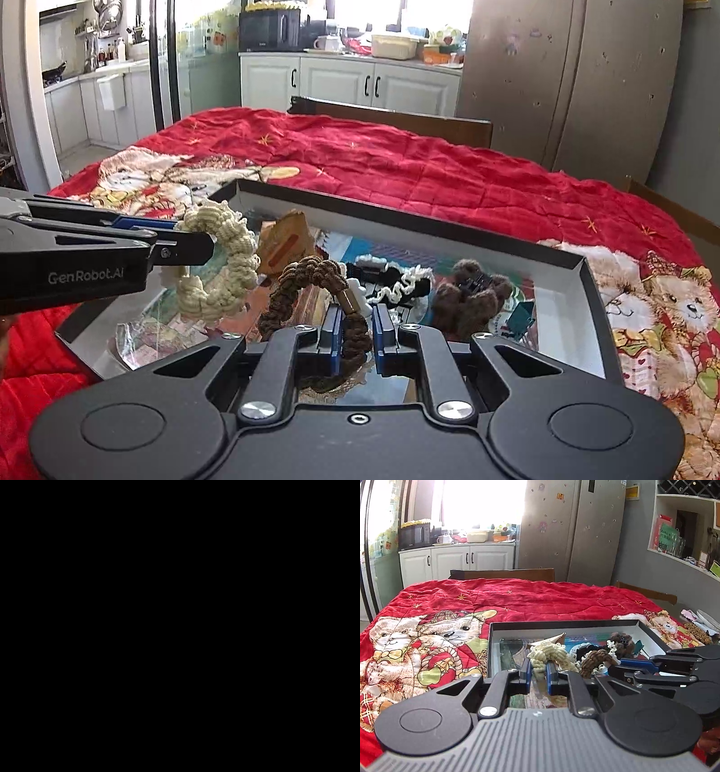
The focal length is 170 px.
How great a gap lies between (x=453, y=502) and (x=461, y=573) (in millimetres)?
1772

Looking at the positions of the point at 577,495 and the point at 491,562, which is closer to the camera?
the point at 577,495

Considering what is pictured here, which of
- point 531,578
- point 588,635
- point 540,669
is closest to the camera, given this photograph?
point 540,669

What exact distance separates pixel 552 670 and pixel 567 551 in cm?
139.2

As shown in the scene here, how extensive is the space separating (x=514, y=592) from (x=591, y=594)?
261 mm

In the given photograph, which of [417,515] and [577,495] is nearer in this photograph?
[577,495]

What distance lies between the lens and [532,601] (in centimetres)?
43.6

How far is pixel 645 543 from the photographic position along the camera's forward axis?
1087 mm

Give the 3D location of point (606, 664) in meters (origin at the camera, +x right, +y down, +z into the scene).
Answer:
(0.086, 0.052, 0.195)

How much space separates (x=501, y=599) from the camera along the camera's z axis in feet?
1.400

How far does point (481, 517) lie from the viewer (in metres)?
1.702

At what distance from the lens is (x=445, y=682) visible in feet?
0.634

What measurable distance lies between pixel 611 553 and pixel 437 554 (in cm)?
175.5

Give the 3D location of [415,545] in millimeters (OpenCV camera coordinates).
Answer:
(-1353, -848, 1325)

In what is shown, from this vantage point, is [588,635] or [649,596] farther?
[649,596]

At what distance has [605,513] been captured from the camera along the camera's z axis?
1176 mm

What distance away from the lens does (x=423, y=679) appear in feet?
0.616

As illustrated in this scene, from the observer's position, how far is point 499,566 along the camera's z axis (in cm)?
163.5

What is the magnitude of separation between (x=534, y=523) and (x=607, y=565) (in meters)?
0.780

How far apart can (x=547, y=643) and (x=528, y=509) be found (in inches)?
51.04

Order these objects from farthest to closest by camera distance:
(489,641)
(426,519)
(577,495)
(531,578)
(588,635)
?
(426,519) → (577,495) → (531,578) → (588,635) → (489,641)

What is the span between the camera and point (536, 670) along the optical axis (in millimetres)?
141

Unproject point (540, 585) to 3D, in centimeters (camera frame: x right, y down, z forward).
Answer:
(1.0, -12.1, 53.8)
